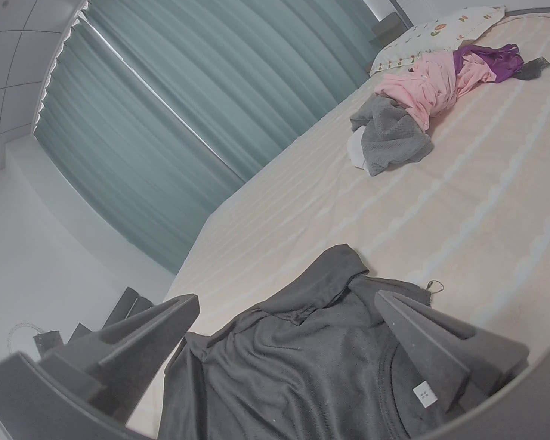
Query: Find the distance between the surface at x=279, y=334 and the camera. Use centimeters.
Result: 25.1 centimeters
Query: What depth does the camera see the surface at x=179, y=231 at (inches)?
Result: 76.9 inches
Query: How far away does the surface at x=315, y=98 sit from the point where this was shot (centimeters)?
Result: 124.3 centimeters
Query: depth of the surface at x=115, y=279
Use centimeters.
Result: 176.6 centimeters
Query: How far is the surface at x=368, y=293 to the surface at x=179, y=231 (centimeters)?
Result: 209.8 centimeters
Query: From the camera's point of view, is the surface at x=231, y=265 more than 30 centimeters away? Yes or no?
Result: Yes
